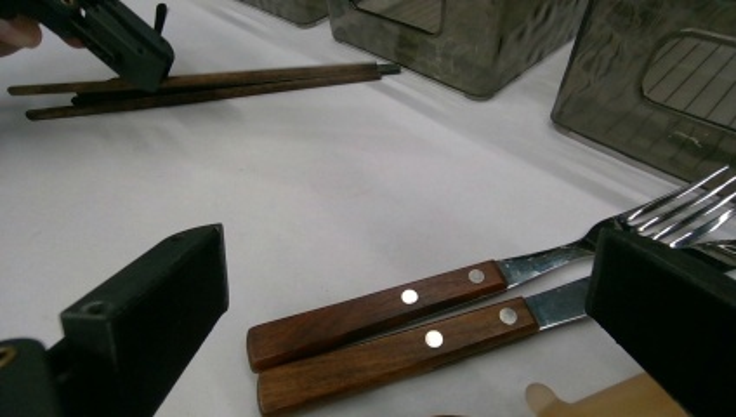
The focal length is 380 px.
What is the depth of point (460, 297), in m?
0.139
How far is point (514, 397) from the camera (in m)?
0.122
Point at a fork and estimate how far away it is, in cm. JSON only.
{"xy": [297, 336], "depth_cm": 13.2}
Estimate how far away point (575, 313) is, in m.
0.133
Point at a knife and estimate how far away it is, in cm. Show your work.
Location: (356, 369)
Endpoints: (420, 327), (432, 368)
Size in pixels = √((432 - 420)² + (368 - 327)²) = 43 px
Real size ≈ 1.4 cm
Distance from the camera = focal length · real size / size in pixels = 380 · 1.4 / 43 = 12.4 cm
